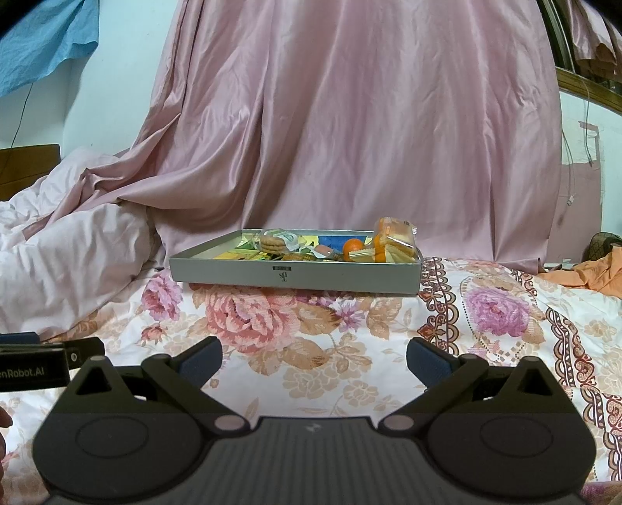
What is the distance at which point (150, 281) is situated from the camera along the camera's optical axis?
445 millimetres

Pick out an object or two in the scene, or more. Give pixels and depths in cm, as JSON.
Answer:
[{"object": "floral bedsheet", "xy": [350, 350], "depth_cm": 33.1}, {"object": "pink curtain", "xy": [350, 117], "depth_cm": 60.2}]

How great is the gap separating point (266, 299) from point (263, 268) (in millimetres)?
52

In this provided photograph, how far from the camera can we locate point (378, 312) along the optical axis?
13.39 inches

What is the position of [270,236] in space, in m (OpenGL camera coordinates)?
(-0.060, 0.046, -0.387)

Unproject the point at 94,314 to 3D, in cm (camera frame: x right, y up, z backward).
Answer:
(-36.5, -7.4, -37.0)

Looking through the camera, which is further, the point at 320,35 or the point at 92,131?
the point at 92,131

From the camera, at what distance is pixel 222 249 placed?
0.537m

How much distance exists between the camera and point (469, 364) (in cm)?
8.0

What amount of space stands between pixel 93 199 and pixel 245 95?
16.94 inches

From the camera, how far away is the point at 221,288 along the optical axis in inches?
15.96

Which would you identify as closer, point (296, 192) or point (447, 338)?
point (447, 338)

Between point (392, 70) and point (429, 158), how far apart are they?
8.56 inches

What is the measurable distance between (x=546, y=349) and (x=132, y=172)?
83.1 centimetres

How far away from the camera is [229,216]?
609 millimetres

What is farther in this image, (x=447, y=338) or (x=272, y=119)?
(x=272, y=119)

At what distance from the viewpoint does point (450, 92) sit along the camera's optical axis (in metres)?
0.501

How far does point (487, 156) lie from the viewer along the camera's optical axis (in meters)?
0.592
